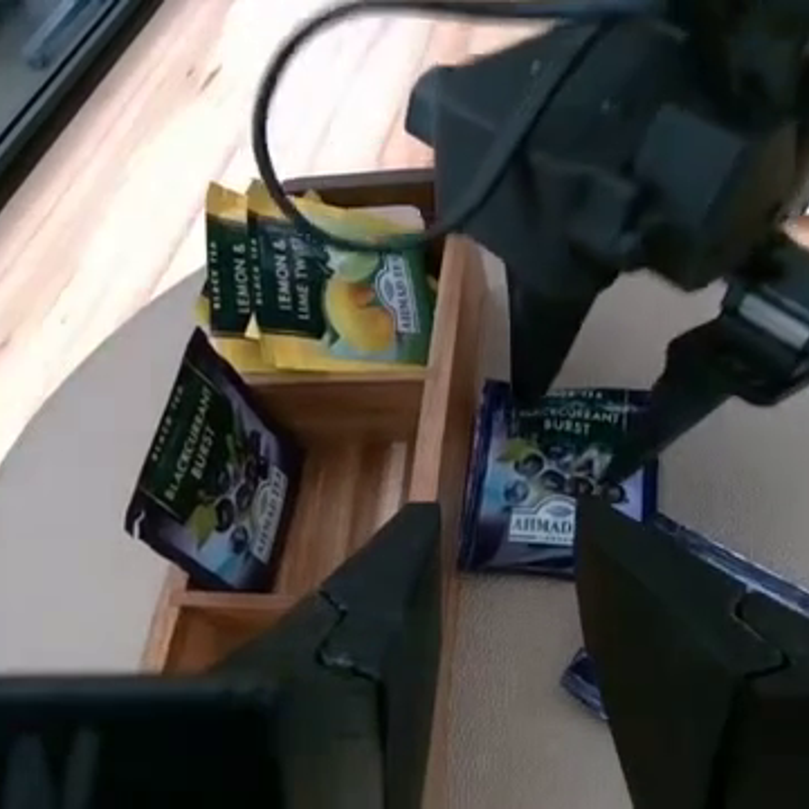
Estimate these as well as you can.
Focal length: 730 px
Shifting the gripper to the camera's right: is that moving closer to the yellow-green packet at (340,302)?
A: no B: yes
Answer: A
With the camera turned upside down around its lens axis, which side of the dark blue-black tea packet at (544,446) would the yellow-green packet at (340,302) be on, right or left?
A: left B: right
Answer: B
